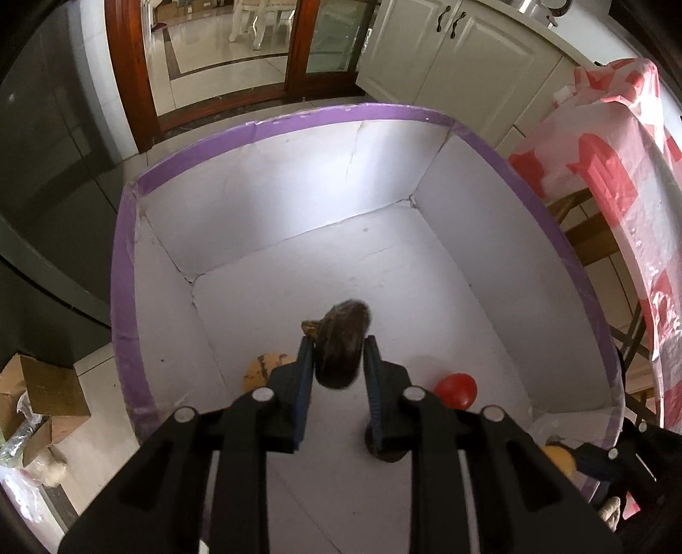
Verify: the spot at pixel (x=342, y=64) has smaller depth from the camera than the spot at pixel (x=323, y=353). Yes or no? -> No
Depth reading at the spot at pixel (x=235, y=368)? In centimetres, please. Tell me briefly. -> About 17.1 cm.
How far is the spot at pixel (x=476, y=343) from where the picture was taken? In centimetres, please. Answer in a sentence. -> It's roughly 21.9 cm from the lens.
